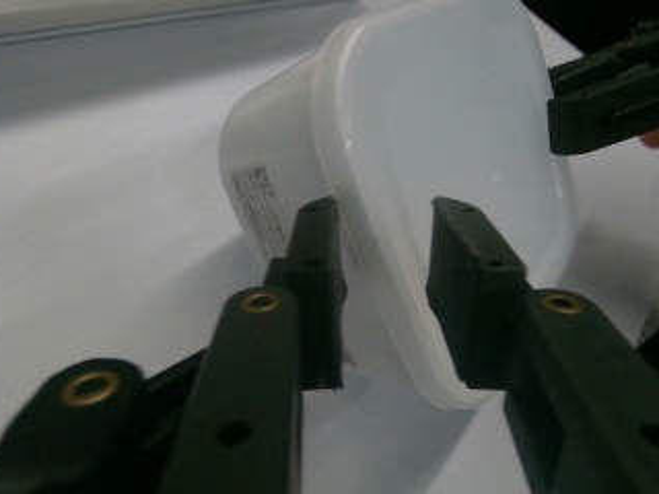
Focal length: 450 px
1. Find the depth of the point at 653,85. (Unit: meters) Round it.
0.15
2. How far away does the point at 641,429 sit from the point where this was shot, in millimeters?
48
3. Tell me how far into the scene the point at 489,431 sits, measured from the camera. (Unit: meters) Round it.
0.18
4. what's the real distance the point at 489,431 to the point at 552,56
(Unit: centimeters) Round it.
38
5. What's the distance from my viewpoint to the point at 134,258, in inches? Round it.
7
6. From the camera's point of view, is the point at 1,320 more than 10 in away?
nope
